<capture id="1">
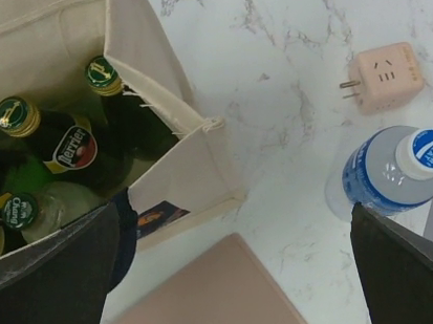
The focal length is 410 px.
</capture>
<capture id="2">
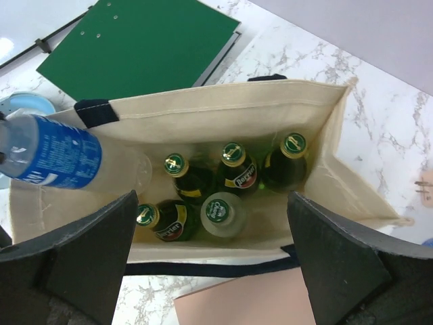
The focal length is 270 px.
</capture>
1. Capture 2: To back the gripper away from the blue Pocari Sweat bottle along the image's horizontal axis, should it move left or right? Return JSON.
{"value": "right"}
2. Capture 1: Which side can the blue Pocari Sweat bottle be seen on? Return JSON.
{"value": "right"}
